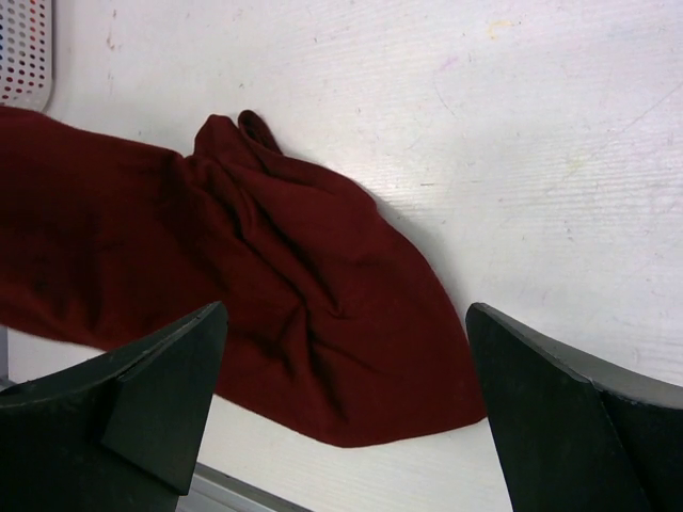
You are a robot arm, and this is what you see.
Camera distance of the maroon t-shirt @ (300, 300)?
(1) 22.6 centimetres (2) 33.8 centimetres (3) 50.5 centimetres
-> 2
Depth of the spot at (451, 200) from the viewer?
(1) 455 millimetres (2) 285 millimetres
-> 2
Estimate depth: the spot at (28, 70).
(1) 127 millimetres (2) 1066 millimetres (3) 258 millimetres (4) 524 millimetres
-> 4
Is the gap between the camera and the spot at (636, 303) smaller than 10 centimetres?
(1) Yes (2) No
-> 2
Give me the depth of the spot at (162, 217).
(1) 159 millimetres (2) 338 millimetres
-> 2
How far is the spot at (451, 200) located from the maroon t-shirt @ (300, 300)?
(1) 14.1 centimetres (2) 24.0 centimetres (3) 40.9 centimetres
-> 1
